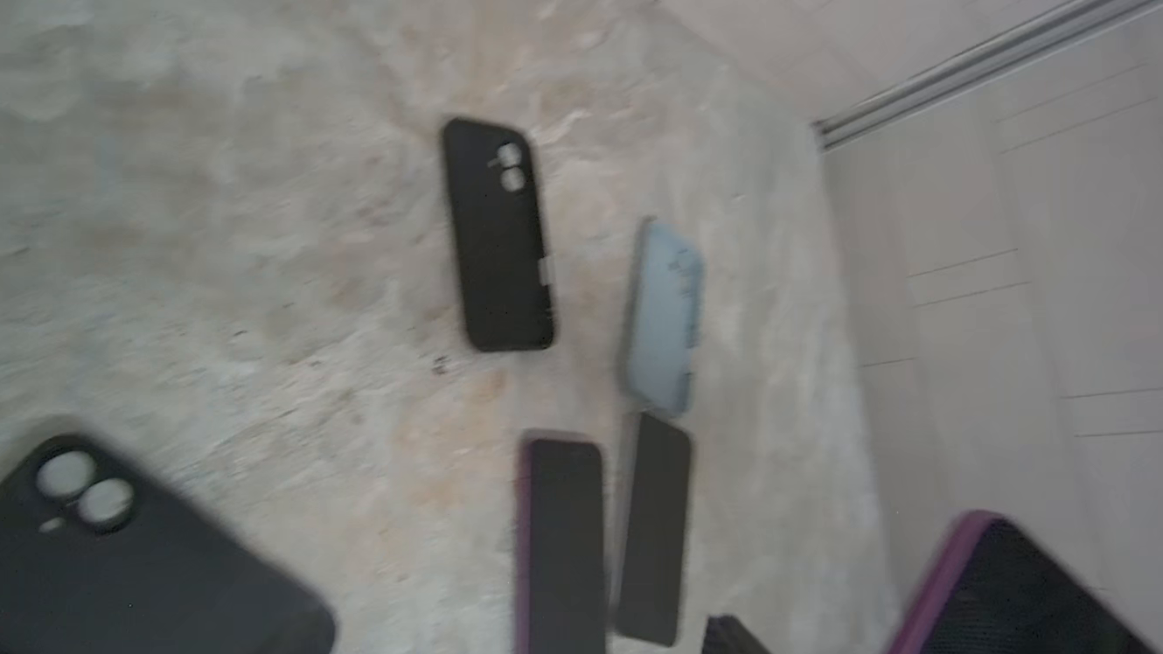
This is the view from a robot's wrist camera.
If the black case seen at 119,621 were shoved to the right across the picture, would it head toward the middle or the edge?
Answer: the middle
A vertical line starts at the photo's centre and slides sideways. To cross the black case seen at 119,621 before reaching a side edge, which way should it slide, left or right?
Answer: left
